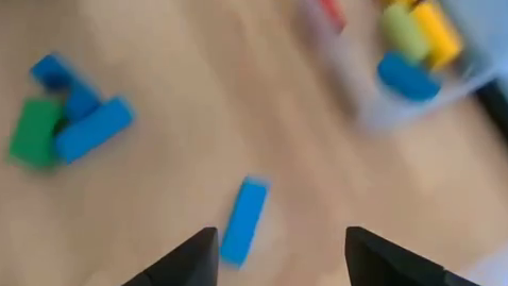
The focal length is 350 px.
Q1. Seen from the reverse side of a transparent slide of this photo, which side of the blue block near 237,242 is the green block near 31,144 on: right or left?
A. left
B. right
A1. B.

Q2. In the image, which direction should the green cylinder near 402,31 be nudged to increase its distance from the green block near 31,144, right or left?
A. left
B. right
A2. B.

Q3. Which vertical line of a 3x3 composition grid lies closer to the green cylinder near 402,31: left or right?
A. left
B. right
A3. B.

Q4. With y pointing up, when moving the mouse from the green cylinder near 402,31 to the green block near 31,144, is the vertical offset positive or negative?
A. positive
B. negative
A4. B.

